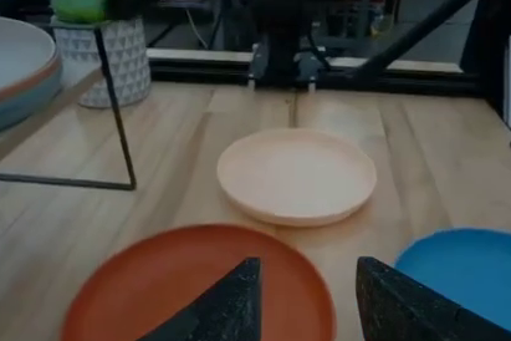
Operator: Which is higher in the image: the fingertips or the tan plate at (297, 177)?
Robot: the tan plate at (297, 177)
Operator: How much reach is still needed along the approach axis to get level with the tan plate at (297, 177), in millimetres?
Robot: ~381 millimetres
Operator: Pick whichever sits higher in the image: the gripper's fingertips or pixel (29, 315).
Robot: the gripper's fingertips
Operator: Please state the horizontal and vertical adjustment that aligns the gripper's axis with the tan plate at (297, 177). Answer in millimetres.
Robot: 13 millimetres right and 78 millimetres down
